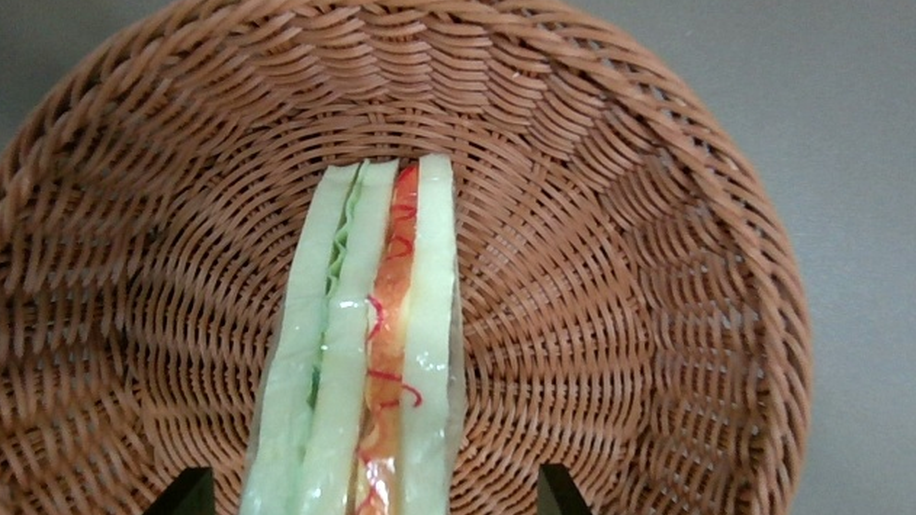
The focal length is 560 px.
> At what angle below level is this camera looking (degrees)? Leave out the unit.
81
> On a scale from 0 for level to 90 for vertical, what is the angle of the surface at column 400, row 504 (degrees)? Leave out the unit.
42
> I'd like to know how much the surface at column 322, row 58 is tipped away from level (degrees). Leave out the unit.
56
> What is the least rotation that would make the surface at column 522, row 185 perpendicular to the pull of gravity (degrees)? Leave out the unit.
6
